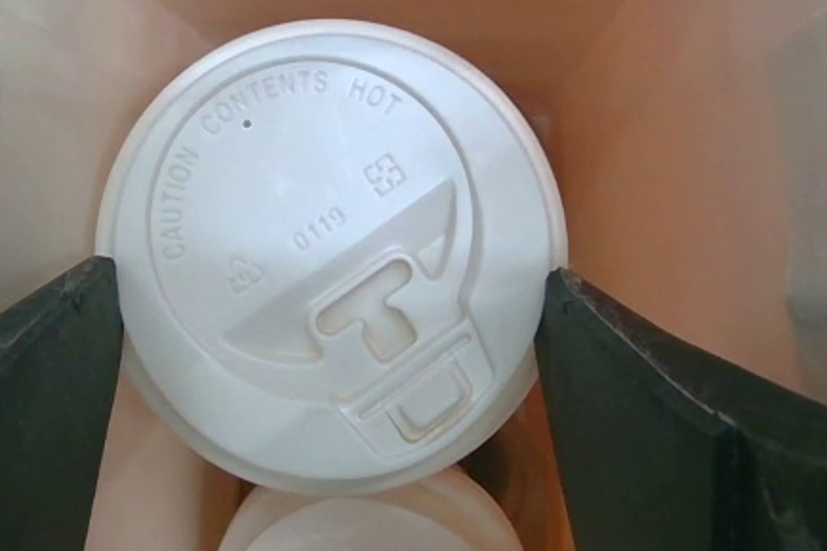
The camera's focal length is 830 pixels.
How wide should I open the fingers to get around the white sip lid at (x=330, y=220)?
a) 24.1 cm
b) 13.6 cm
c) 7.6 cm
c)
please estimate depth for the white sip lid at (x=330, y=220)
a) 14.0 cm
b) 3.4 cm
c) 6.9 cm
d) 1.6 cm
a)
